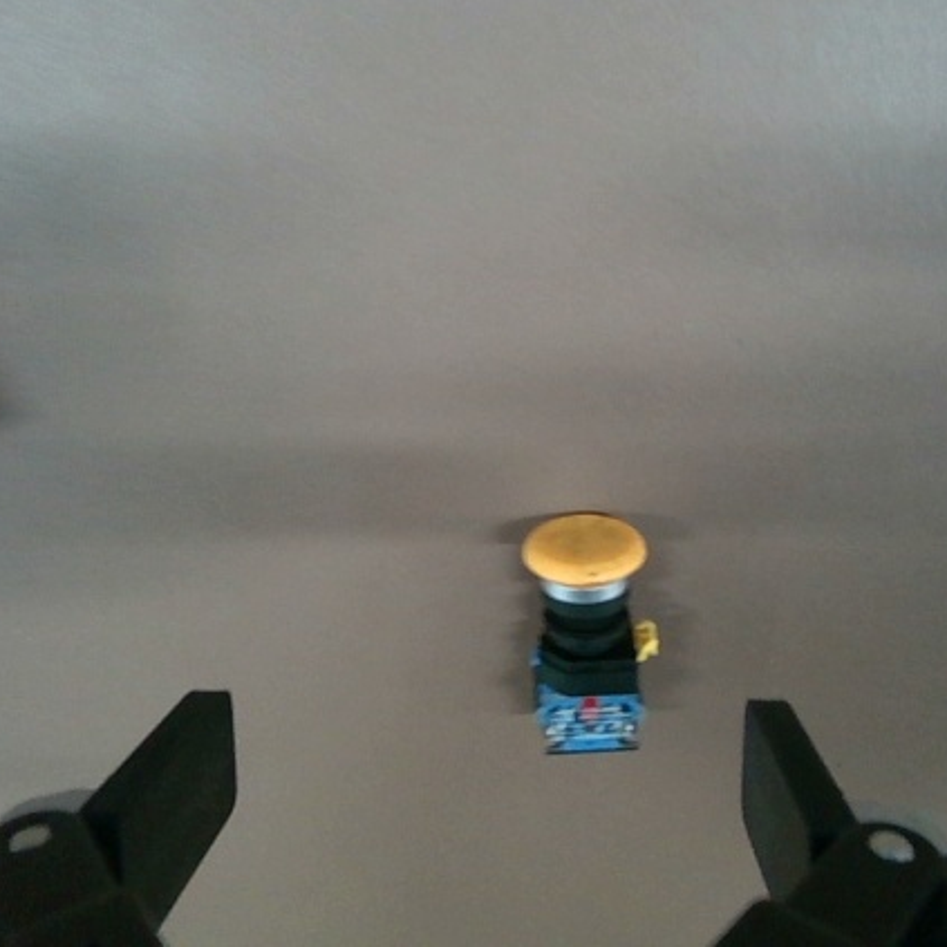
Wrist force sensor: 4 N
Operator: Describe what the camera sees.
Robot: A push button with a round yellow-orange top, a black body and a blue base lies on a plain grey surface. Two dark gripper fingers reach in from the bottom corners of the view. The rest of the surface is mostly empty, with soft reflections and shadows.
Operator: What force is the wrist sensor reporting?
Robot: The wrist sensor is reporting 4 N.
Operator: How far does the button at (583, 636) sit to either side of the jaws? Answer in mm.
Robot: Right by 23 mm
Operator: What is the depth gap between the gripper fingertips and the button at (583, 636), along the approach direction only? Answer in mm.
Robot: ~117 mm
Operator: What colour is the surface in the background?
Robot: Grey
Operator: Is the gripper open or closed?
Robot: The gripper is open.
